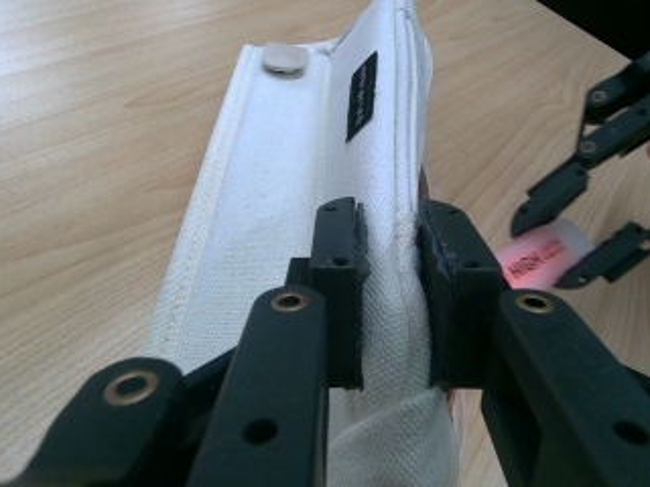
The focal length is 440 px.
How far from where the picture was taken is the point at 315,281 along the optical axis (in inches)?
3.32

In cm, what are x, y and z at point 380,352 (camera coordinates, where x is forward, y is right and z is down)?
(9.4, 1.2, 2.3)

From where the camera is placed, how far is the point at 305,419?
5.3 cm

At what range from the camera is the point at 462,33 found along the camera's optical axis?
38.7 cm

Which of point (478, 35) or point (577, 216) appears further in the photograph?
point (478, 35)

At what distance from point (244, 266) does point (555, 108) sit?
0.303m

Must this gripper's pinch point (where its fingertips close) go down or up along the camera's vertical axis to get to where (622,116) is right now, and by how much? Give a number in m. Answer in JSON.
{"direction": "up", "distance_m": 0.054}

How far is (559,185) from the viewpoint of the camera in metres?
0.176

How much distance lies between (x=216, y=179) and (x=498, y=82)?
10.29 inches

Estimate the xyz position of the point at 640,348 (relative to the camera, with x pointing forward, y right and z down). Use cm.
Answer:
(22.2, 16.9, 5.6)

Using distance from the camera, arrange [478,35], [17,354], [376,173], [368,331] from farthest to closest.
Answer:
[478,35]
[17,354]
[376,173]
[368,331]

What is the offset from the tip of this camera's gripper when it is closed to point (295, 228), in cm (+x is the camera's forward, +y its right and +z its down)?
(8.8, -3.1, -0.9)

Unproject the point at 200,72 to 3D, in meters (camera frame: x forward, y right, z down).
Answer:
(0.269, -0.074, -0.102)

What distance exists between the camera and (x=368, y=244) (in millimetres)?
111

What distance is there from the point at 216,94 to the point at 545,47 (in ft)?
1.103

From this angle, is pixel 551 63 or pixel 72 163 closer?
pixel 72 163

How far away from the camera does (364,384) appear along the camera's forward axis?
94mm

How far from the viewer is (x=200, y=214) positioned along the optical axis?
20.0cm

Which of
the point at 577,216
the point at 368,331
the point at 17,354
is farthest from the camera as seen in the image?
the point at 577,216

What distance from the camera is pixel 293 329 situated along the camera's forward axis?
7.1 centimetres

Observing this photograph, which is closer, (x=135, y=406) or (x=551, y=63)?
(x=135, y=406)

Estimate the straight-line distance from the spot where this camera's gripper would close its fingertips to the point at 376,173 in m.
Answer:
0.030

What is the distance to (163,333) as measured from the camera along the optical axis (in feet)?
0.553

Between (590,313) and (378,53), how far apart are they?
175 mm

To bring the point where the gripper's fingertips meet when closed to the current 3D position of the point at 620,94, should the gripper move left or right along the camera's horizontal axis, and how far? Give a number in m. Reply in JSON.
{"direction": "right", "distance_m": 0.104}

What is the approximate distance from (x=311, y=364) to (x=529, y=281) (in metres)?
0.140

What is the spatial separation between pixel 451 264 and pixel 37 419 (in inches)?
5.63
